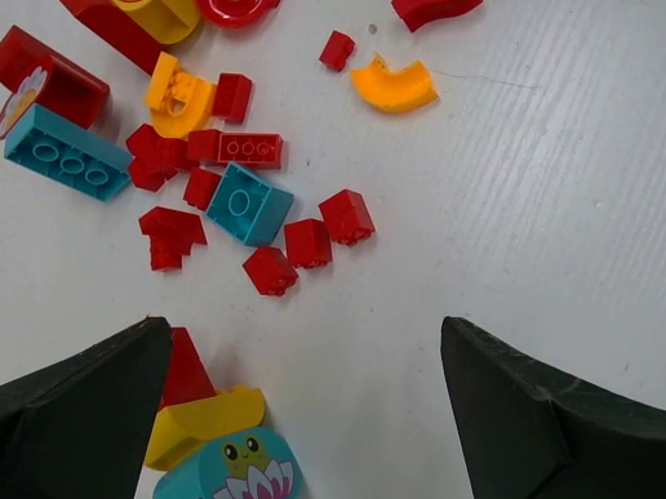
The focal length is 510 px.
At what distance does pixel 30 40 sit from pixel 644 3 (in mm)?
316

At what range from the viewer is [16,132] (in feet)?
0.92

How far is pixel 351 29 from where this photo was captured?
0.825ft

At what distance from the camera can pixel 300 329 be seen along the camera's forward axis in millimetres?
248

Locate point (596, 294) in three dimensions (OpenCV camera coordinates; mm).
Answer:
(97, 17, 186)

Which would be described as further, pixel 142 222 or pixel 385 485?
pixel 142 222

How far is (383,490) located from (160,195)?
8.23 inches

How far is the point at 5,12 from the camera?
423mm

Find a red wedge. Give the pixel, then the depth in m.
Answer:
(183, 368), 0.224 m

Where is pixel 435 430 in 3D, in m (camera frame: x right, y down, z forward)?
(0.043, 0.076, 0.209)

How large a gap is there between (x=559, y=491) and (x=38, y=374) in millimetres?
97

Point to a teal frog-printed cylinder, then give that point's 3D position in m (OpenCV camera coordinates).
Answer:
[227,486], at (-0.043, 0.096, 0.199)

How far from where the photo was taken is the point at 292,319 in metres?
0.25

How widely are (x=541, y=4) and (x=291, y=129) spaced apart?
125 millimetres

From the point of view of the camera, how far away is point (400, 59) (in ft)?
0.78

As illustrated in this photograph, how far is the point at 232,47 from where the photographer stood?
0.29 metres

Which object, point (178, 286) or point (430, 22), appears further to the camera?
point (178, 286)

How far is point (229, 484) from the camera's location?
20.0cm

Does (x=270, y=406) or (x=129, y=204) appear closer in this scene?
(x=270, y=406)
